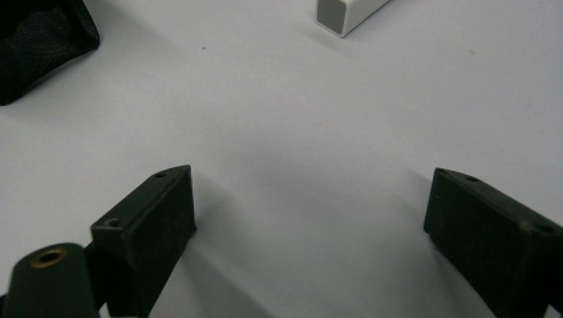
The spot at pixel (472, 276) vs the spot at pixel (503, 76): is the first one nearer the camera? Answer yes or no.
yes
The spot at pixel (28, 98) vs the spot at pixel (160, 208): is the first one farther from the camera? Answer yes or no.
yes
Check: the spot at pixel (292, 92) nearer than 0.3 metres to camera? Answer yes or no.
yes
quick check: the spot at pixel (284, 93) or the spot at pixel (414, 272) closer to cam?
the spot at pixel (414, 272)
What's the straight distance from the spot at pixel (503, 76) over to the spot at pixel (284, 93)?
0.102 metres
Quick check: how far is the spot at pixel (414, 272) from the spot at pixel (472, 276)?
0.024 metres
